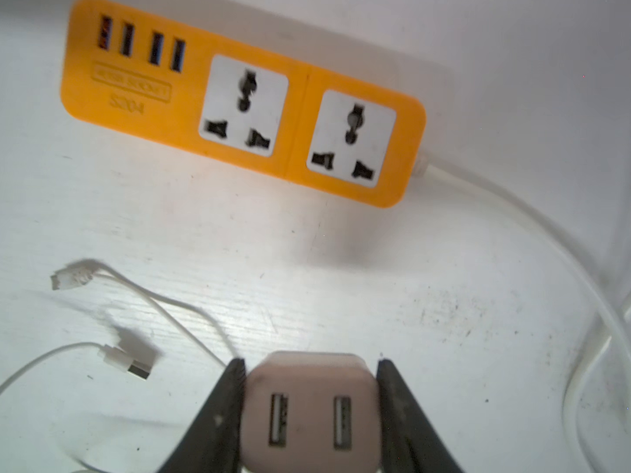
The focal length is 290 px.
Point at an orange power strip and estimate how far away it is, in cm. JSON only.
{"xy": [159, 80], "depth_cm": 13.0}
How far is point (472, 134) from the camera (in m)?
0.167
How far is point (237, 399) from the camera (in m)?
0.075
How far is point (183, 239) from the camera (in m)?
0.172
